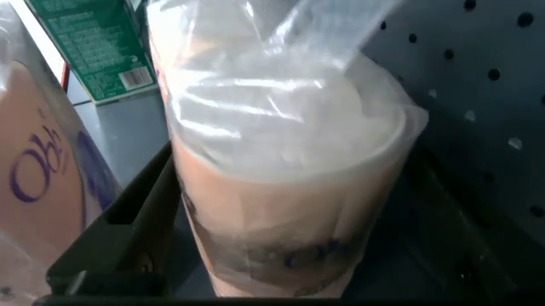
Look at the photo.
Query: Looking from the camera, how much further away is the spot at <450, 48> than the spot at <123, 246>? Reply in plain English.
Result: Taking the spot at <123, 246> as the reference, the spot at <450, 48> is farther away by 8.2 centimeters.
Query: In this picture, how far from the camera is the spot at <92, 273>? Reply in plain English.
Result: The camera sees the spot at <92, 273> at a depth of 6.4 centimeters.
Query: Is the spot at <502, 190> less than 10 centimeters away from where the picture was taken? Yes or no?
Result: No.
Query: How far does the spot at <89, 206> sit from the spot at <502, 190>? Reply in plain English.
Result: From the spot at <502, 190> to the spot at <89, 206> it is 23.0 centimeters.
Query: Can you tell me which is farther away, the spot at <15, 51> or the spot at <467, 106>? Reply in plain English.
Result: Between the spot at <15, 51> and the spot at <467, 106>, the object deeper in the scene is the spot at <467, 106>.
